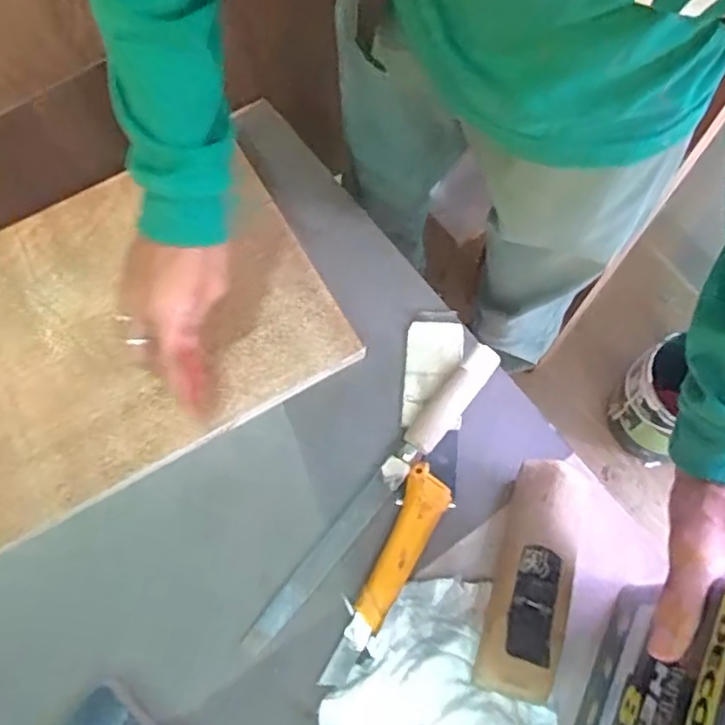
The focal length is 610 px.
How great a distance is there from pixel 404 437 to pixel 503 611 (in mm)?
155

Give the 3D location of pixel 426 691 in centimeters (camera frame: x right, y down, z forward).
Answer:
(4.7, 24.1, 44.7)

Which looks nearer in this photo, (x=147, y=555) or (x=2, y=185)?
(x=147, y=555)

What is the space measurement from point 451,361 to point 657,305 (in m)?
0.884

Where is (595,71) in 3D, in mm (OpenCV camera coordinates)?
(151, -189, 394)

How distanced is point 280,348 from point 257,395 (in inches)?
1.91

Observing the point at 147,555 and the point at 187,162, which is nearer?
the point at 187,162

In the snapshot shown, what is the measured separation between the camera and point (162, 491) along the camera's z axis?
53.8 cm

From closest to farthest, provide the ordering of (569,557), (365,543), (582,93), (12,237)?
(582,93) → (569,557) → (365,543) → (12,237)

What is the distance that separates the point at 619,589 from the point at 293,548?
0.263 m

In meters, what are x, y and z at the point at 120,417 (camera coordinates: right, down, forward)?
(-0.218, 0.050, 0.547)

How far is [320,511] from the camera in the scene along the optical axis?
516 millimetres

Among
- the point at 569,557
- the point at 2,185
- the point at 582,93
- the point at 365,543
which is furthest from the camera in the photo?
the point at 2,185

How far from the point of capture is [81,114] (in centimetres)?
96.6

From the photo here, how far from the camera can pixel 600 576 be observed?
49.7 cm

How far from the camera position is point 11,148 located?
0.926 meters

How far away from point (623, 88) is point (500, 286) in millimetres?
331

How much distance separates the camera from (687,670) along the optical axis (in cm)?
31.2

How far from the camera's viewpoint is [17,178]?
0.940 meters

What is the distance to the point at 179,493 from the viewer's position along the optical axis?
0.536 metres

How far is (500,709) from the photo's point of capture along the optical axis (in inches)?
17.52

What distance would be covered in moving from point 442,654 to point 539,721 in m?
0.083

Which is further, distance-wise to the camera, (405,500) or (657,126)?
(405,500)
